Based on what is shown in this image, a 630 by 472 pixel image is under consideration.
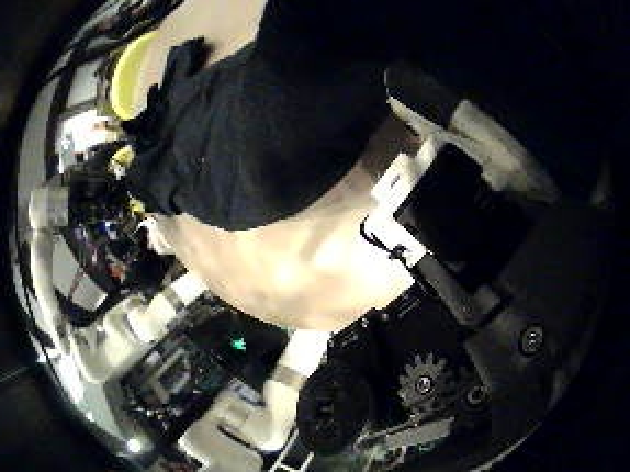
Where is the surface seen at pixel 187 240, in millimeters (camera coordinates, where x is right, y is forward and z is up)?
(-320, 352, -17)

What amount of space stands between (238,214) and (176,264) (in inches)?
61.74

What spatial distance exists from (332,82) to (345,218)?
0.131 m

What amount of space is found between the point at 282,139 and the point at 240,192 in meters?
0.090

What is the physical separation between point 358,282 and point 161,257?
70.35 inches

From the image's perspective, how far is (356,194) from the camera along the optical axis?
0.159m

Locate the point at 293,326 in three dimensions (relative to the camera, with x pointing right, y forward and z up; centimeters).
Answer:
(-4.4, 32.1, -18.8)

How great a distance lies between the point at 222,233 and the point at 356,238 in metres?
0.231

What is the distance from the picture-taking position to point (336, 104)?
114 mm

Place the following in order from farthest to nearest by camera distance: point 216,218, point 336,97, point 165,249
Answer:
point 165,249 → point 216,218 → point 336,97

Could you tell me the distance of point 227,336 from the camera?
43.3cm

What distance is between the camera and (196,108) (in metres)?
0.160

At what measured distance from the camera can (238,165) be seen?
0.175 m

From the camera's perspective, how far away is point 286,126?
0.131 m

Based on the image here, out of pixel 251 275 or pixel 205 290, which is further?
pixel 205 290

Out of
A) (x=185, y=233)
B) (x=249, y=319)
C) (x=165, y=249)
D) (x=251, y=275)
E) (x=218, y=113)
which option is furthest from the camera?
(x=165, y=249)

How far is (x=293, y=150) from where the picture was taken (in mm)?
145

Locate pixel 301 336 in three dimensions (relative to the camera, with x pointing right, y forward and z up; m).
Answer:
(-0.033, 0.393, -0.262)

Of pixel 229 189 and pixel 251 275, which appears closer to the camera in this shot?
pixel 229 189

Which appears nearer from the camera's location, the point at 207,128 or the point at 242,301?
the point at 207,128

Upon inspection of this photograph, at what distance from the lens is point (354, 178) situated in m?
0.153

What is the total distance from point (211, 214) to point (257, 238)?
3.47 inches

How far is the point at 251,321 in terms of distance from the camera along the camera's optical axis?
520 mm
